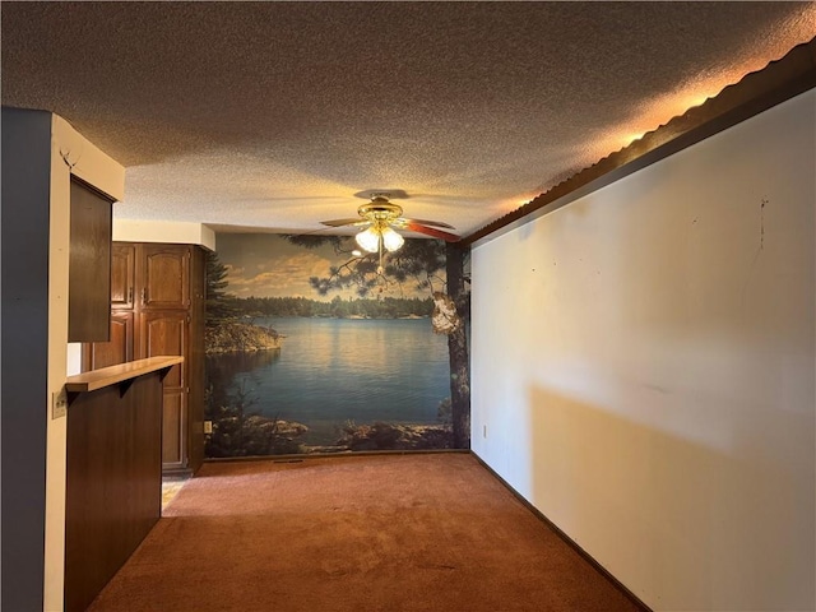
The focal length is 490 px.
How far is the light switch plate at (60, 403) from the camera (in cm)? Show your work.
Opposite edges: (62, 386), (61, 417)
True size ≈ 13.1 cm
Apparent size = √((62 − 61)² + (417 − 386)²) = 31 px
Depth = focal length × true size / apparent size = 490 × 13.1 / 31 = 207.1 cm
